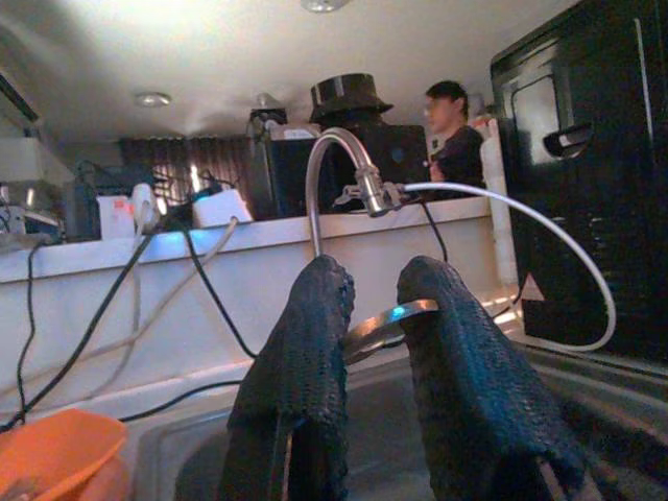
What's the length of the vector from the spot at (618, 21) to the spot at (503, 391)?
a: 5 inches b: 22 inches c: 11 inches d: 2 inches
b
The spot at (135, 284) and the spot at (57, 450): distance?
a: 15 inches b: 8 inches c: 4 inches
b
Quick one: the spot at (503, 391) nearer the lens than the spot at (383, 370)?
a: No b: Yes
b
So how far away from us is the spot at (618, 21) in this picture?
a: 61 inches b: 34 inches c: 10 inches d: 18 inches
d
farther from camera: the spot at (57, 450) than the spot at (574, 70)?
a: Yes b: No
b
